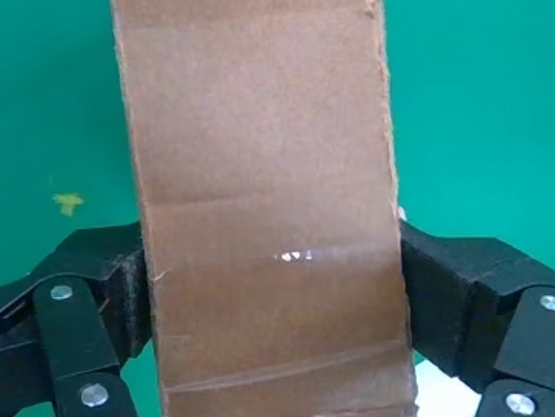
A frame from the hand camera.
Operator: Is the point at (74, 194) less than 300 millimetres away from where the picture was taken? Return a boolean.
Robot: false
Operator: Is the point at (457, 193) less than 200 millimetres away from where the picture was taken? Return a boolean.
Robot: false
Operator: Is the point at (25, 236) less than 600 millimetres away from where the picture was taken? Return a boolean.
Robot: true
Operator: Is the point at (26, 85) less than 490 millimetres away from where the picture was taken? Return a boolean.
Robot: true
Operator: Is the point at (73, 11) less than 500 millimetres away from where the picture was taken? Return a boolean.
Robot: true
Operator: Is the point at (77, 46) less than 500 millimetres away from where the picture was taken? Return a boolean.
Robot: true
